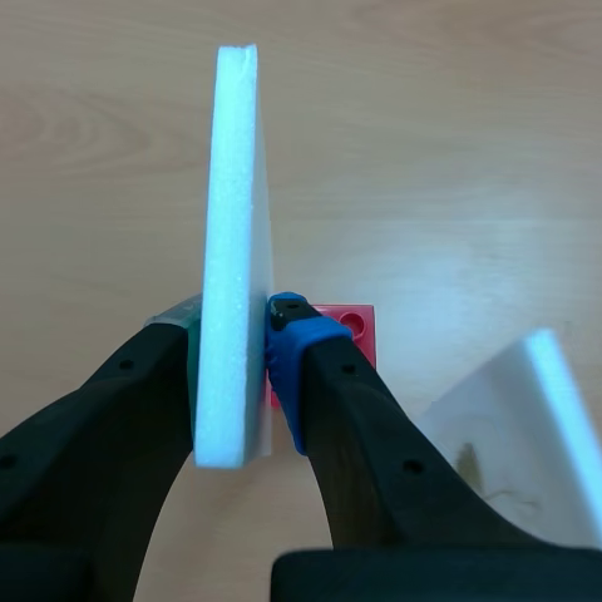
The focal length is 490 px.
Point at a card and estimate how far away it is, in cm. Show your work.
Pixel: (231, 251)
Opposite edges: (230, 468), (240, 47)
Apparent size = sqrt((240 - 230)^2 + (468 - 47)^2) = 421 px
Actual size: about 8.2 cm
Depth = focal length * actual size / apparent size = 490 * 8.2 / 421 = 9.5 cm
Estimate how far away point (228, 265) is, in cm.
9.3
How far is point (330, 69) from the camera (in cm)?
25.3
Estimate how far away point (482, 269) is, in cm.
20.8
